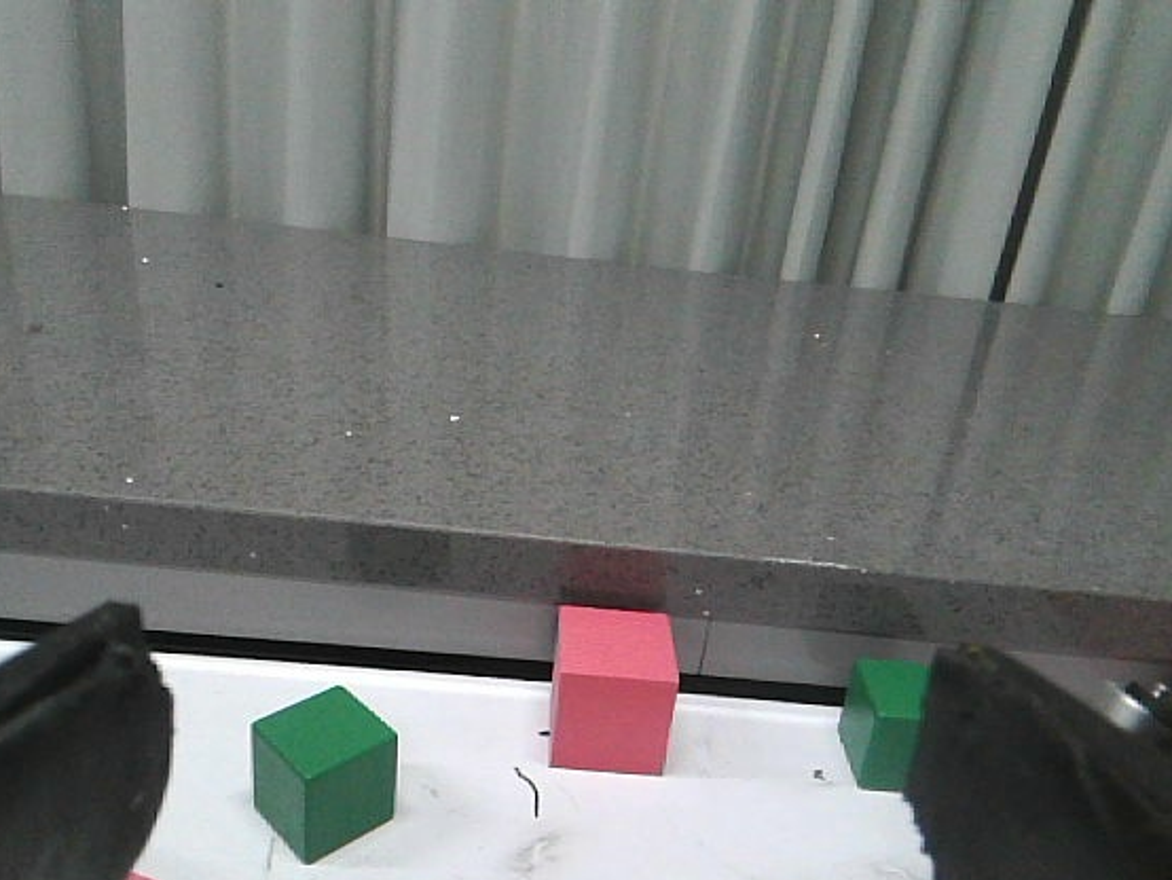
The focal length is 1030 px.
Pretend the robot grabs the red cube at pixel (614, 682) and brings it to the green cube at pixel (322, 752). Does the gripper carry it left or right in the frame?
left
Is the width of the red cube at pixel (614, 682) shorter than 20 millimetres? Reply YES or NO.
NO
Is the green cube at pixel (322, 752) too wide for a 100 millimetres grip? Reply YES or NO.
NO
